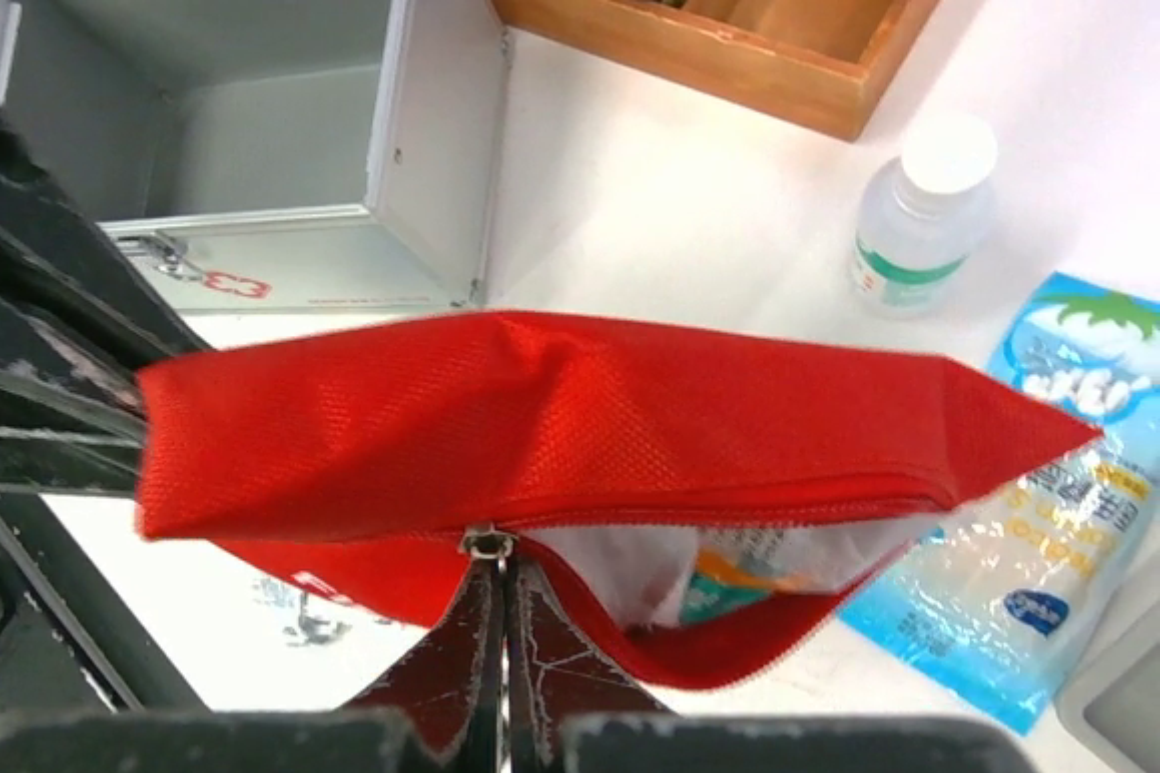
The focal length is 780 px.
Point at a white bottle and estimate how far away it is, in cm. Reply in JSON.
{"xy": [926, 215], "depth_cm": 27.1}
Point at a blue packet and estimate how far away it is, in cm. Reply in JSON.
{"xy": [992, 605], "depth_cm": 31.2}
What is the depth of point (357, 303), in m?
0.42
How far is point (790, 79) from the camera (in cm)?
34.3
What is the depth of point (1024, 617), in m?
0.31
